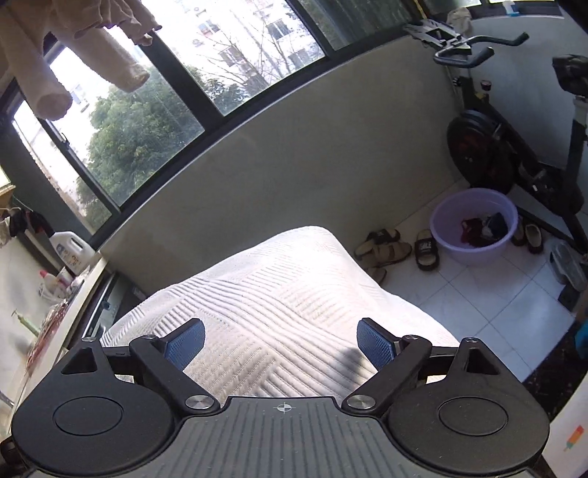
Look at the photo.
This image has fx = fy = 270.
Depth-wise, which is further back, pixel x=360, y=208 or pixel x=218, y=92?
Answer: pixel x=360, y=208
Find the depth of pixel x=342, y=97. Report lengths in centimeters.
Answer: 104.7 cm
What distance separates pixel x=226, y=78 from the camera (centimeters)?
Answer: 106.3 cm
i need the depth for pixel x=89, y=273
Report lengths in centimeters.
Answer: 110.4 cm
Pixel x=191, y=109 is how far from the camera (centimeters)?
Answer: 110.5 cm
